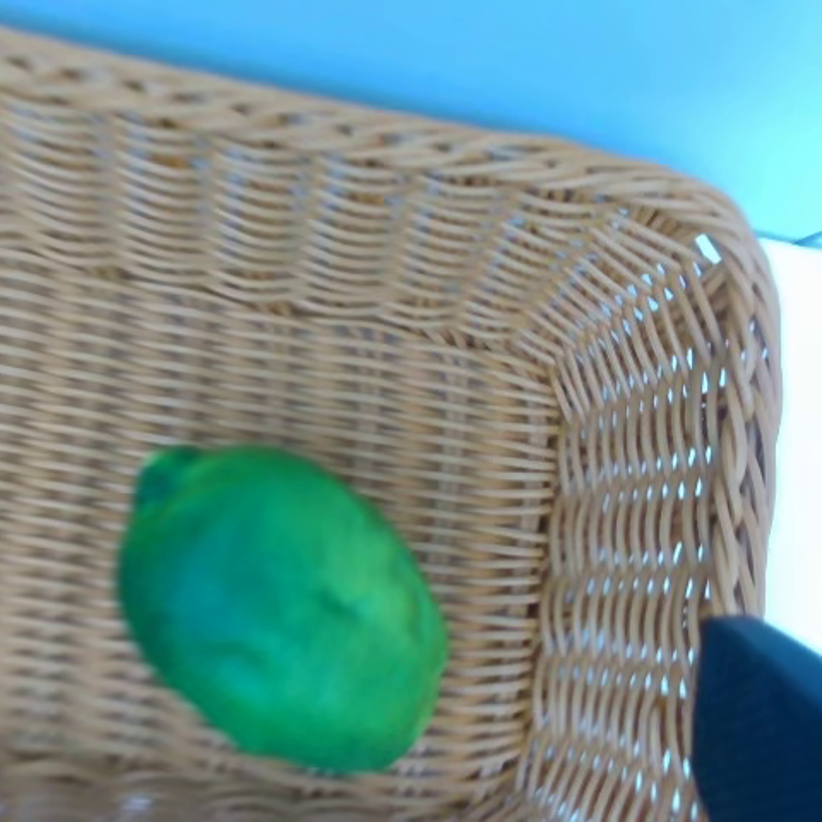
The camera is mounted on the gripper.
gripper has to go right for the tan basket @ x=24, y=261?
Nope

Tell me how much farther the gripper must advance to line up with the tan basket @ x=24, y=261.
Estimated 21.7cm.

